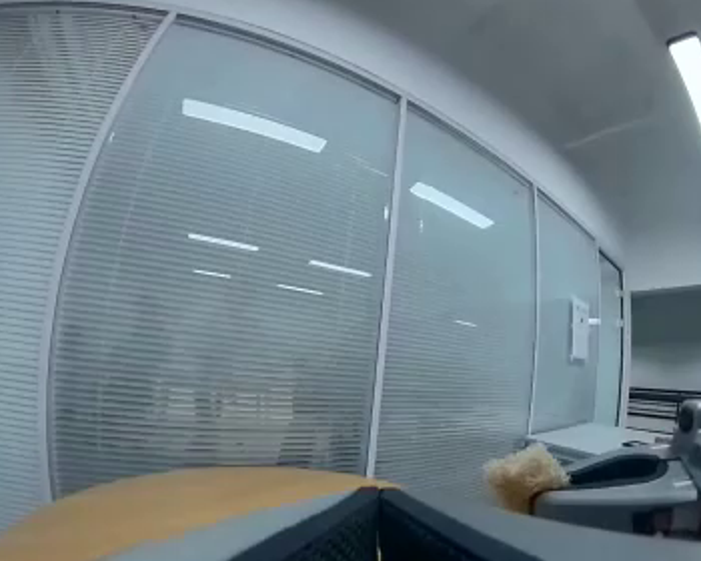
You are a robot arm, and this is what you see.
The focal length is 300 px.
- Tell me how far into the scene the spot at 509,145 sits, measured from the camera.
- 6.1 feet
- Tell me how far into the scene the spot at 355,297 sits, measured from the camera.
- 3.7 feet
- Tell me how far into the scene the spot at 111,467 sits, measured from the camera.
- 2.2 feet
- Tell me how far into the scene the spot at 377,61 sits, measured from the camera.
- 4.8 feet
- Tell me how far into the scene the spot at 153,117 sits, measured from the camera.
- 3.1 feet
